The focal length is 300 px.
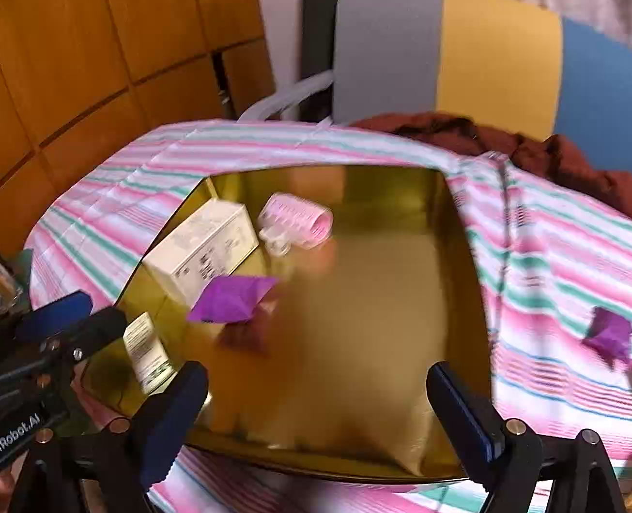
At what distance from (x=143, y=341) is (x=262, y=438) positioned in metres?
0.117

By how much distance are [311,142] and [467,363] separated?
15.98 inches

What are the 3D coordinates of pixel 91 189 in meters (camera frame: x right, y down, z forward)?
(-0.527, -0.171, 0.544)

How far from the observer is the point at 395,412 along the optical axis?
175 millimetres

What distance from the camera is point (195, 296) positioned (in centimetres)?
24.7

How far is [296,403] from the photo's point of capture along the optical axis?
0.621ft

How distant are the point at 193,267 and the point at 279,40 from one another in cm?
144.5

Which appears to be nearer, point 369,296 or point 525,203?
point 369,296

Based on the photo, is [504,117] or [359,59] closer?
[504,117]

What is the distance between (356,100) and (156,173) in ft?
2.404

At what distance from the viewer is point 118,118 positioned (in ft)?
2.457

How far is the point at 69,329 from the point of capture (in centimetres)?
10.2

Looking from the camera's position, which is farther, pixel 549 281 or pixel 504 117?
pixel 504 117

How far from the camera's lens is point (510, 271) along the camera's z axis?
24.0 centimetres

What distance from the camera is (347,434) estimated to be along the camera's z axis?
16.9 cm

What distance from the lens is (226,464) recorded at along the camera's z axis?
159mm

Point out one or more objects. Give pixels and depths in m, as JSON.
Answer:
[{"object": "purple packet", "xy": [232, 301], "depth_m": 0.212}, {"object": "gold tray", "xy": [458, 251], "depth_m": 0.224}, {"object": "cream box", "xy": [201, 248], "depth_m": 0.240}, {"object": "pink hair roller", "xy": [298, 223], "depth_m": 0.277}, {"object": "small green-printed box", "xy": [145, 352], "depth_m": 0.190}]

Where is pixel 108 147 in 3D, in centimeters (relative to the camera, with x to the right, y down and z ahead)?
(-67.4, -37.3, 75.2)
